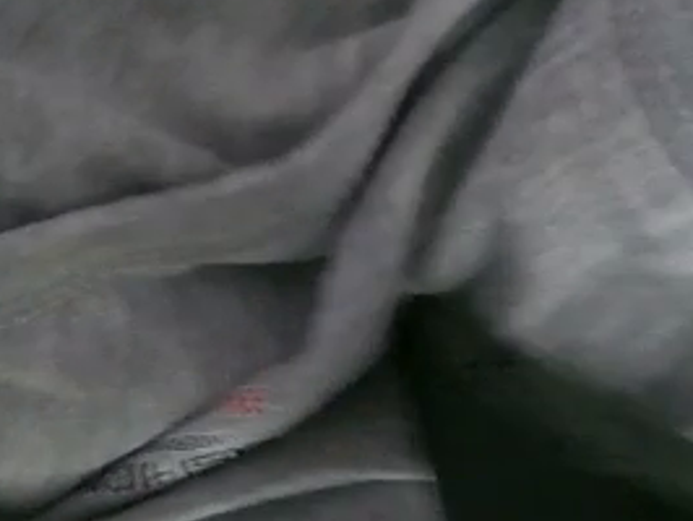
Query: please estimate depth for the point at (56,71)
[A] 0.133 meters
[B] 0.249 meters
Result: A
Query: The point at (569,347) is less than 0.11 meters from camera, true?
[A] Yes
[B] No
Result: B
Query: Tell me if the point at (363,259) is beyond 0.082 meters from the camera.
[A] Yes
[B] No
Result: A
Query: Please tell me the depth of the point at (537,194) as seen from the camera.
[A] 0.034 meters
[B] 0.064 meters
[C] 0.121 meters
Result: C
